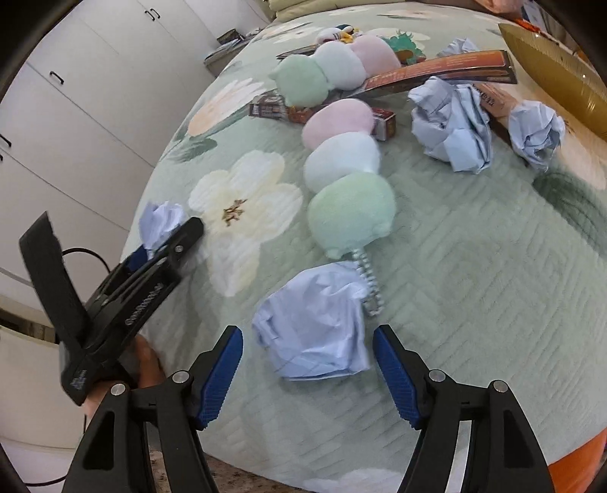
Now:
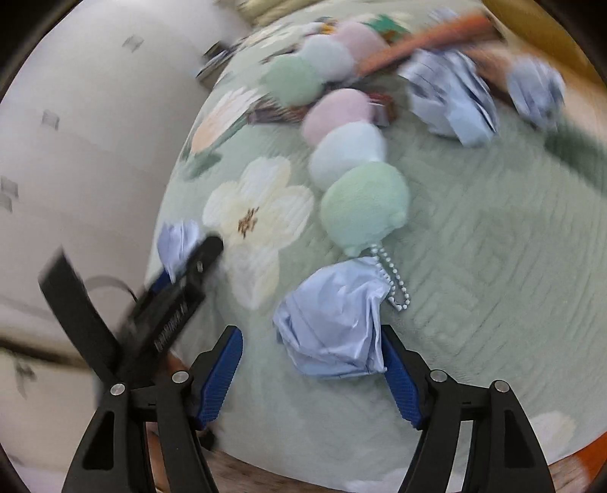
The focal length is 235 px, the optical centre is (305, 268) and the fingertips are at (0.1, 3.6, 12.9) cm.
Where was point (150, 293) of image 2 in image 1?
[125, 269]
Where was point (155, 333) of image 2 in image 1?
[128, 311]
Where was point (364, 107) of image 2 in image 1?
[366, 120]
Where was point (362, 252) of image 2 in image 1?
[343, 256]
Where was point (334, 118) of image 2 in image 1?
[335, 125]
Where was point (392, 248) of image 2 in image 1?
[372, 256]
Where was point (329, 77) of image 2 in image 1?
[339, 84]
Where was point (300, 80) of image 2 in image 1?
[309, 82]
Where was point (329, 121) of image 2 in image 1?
[330, 127]
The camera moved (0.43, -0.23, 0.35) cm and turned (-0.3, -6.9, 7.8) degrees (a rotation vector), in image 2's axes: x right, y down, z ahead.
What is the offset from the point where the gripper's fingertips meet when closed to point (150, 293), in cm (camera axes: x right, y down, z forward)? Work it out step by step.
Same point in image 1: (125, 269)
Lens distortion: too large to triangulate
Estimated depth ≈ 18.8 cm
Right of the camera ≈ -14.8 cm
Down from the camera ≈ 2.4 cm
Offset = (right, down, depth) − fingertips = (-14.8, 2.4, 18.8) − (0.1, 3.6, 12.9) = (-14.9, -1.2, 5.9) cm
Would the fingertips close on that exact spot? no
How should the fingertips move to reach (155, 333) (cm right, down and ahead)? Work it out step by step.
Same point in image 1: (128, 311)
Lens distortion: too large to triangulate
Estimated depth ≈ 11.1 cm
Right of the camera ≈ -8.6 cm
Down from the camera ≈ 3.7 cm
Offset = (right, down, depth) − fingertips = (-8.6, 3.7, 11.1) − (0.1, 3.6, 12.9) = (-8.7, 0.1, -1.8) cm
Would the fingertips close on that exact spot? no
